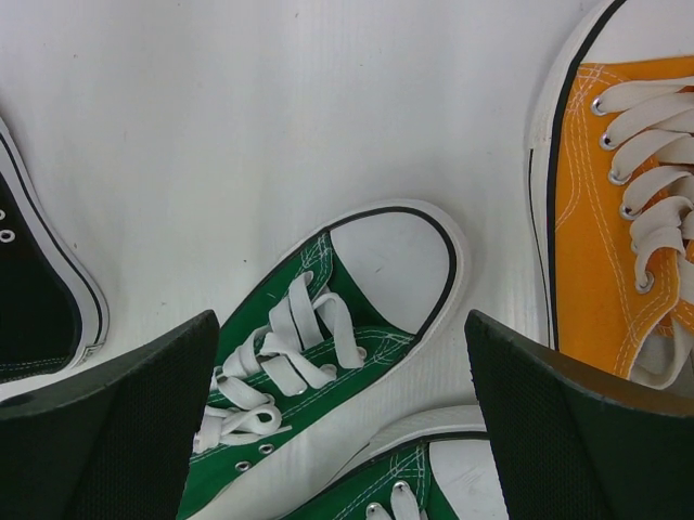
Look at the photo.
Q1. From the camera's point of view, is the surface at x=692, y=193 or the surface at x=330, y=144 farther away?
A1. the surface at x=330, y=144

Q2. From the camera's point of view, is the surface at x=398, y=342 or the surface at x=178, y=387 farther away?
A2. the surface at x=398, y=342

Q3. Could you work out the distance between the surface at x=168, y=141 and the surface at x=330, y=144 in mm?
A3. about 115 mm

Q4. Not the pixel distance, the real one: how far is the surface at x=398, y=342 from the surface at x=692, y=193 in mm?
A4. about 139 mm

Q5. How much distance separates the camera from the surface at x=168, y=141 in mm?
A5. about 289 mm

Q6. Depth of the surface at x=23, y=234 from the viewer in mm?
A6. about 279 mm

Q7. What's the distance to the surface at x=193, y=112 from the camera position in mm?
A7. about 285 mm

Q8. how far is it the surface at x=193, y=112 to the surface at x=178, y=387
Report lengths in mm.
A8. about 226 mm

